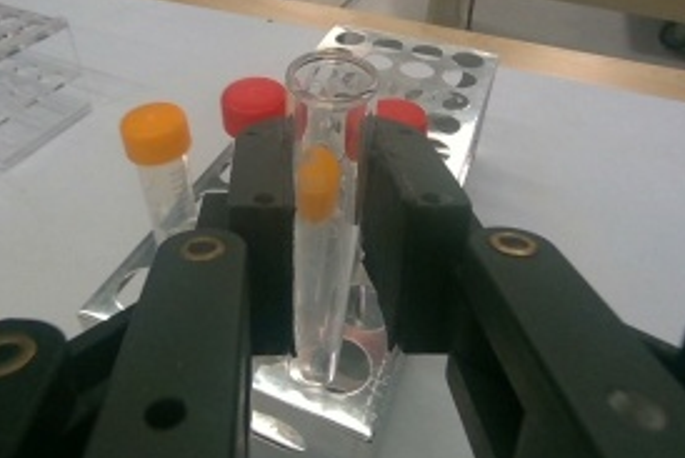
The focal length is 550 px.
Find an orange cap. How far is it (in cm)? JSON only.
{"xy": [156, 138], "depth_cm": 16.4}
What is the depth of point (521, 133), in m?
0.382
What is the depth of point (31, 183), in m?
0.341
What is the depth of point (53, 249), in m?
0.299
